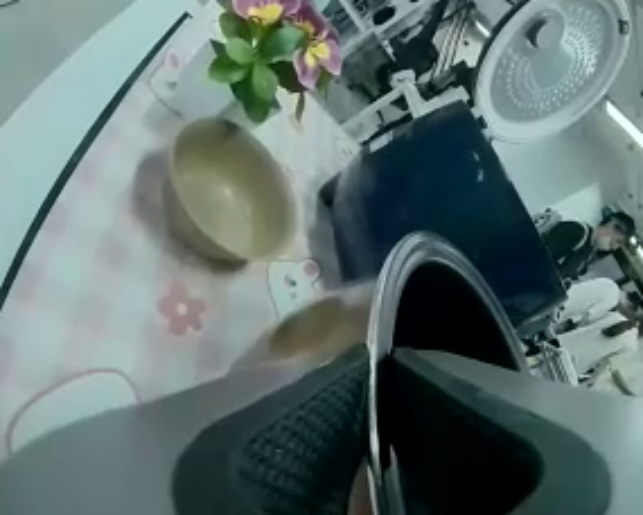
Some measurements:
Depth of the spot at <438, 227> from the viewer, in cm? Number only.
30.0

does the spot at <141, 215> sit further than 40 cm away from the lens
No

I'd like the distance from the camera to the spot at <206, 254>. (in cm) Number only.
24.1

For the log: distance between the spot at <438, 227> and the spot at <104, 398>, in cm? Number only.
27.7

